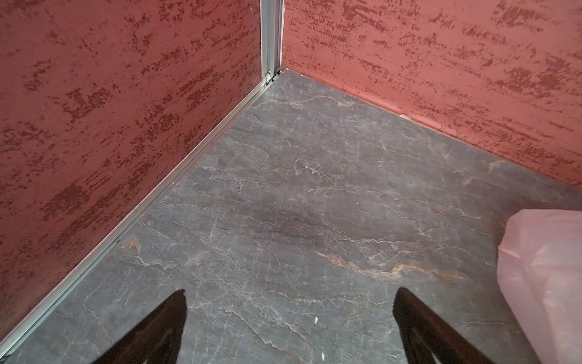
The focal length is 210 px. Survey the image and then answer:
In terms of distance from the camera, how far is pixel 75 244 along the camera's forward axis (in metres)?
0.25

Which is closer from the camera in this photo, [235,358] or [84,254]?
[235,358]

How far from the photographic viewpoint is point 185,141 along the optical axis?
35.5 centimetres

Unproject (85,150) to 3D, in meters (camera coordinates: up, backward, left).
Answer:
(0.032, -0.223, 0.219)

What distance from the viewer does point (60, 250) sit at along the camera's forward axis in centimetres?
24.0

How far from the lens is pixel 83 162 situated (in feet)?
0.74

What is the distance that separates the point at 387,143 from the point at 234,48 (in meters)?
0.31

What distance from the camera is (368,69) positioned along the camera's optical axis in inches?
15.85

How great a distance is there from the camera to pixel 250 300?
0.744 ft

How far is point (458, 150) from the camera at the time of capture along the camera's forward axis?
373 mm

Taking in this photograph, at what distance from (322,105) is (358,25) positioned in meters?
0.13

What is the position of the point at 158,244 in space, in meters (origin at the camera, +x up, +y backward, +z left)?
(-0.069, -0.246, 0.155)

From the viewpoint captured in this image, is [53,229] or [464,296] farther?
[464,296]

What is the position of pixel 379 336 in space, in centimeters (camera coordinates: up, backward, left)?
(-15.2, -22.1, -9.3)

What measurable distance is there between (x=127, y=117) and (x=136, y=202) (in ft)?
0.41

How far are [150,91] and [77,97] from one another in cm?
7.6

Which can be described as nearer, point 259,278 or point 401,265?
point 259,278

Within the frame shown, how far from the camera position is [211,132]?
40.2 cm

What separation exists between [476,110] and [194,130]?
0.49m

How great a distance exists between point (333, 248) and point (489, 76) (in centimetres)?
34.9

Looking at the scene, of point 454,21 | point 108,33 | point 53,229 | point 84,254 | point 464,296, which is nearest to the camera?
point 108,33

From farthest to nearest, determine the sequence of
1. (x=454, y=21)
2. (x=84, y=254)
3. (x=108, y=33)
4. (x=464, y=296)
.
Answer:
(x=454, y=21)
(x=84, y=254)
(x=464, y=296)
(x=108, y=33)

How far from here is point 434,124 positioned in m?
0.40
